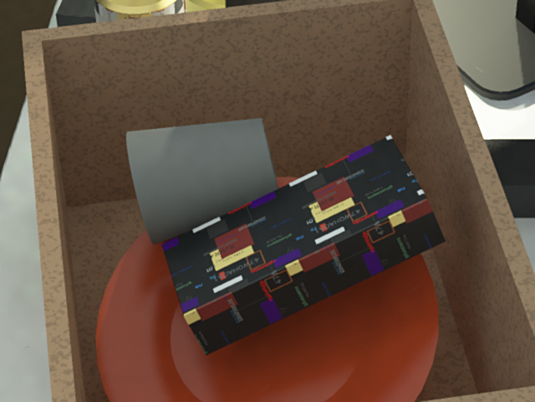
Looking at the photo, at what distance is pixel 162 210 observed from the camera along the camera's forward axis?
1.130 metres

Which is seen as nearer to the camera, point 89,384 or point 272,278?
point 272,278

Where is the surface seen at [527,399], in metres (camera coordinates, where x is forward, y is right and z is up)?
(0.966, 0.149, -0.114)

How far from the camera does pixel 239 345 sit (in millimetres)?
1150

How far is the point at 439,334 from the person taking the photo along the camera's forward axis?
1225 millimetres

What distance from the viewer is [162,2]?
4.411 ft

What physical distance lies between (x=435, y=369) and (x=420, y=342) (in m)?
0.084

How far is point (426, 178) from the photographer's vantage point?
1274 mm

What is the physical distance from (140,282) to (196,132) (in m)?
0.116

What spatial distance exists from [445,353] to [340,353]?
10.9cm

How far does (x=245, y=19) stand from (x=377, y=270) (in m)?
0.241

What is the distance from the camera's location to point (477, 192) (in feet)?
3.624

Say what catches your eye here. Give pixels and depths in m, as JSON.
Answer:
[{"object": "cup", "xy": [198, 173], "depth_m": 1.128}]

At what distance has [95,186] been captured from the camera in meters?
1.321

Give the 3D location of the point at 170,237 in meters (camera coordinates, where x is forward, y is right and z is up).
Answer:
(1.155, -0.067, -0.025)

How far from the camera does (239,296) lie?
1.078 meters

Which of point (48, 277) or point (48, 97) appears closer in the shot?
point (48, 277)

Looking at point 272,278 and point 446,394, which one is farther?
point 446,394
